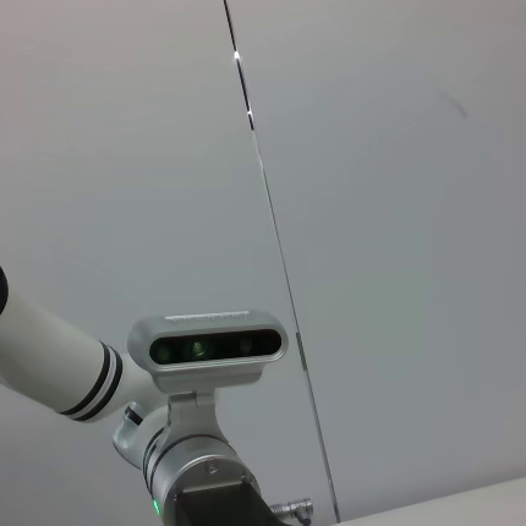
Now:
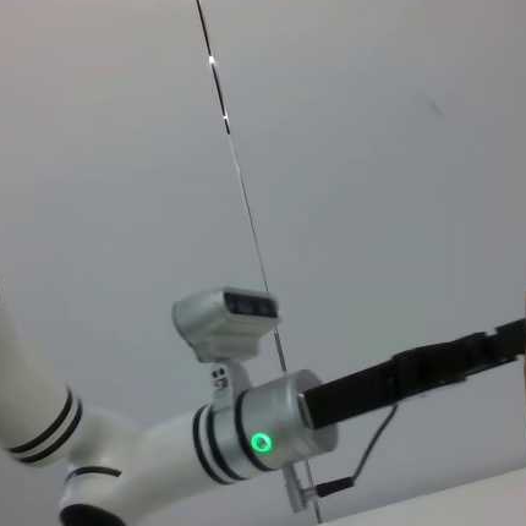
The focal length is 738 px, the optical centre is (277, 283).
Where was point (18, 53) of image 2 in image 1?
[46, 47]
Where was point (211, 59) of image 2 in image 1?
[235, 54]
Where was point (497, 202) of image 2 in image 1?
[520, 201]
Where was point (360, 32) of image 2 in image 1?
[385, 29]
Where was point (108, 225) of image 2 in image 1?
[131, 219]
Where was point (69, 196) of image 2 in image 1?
[93, 189]
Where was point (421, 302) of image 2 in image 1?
[441, 301]
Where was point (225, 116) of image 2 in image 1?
[249, 111]
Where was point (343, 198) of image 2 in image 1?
[364, 195]
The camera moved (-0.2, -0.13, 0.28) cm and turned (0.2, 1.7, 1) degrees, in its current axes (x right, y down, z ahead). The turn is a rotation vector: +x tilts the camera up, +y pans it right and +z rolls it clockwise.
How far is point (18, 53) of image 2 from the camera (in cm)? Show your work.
Same point in image 1: (46, 47)
Lens distortion: small
Corrected for the turn = (46, 47) rotated by (-0.2, -1.7, -1) degrees = (18, 52)
Parallax in y = 52 − 53 = -1 px, too small to triangulate
Depth ≈ 80.6 cm
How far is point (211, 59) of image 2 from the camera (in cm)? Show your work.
Same point in image 1: (235, 54)
Lens distortion: small
Corrected for the turn = (235, 54) rotated by (-0.2, -1.7, -1) degrees = (209, 57)
Parallax in x = 209 − 211 = -2 px, too small to triangulate
Depth ≈ 82.8 cm
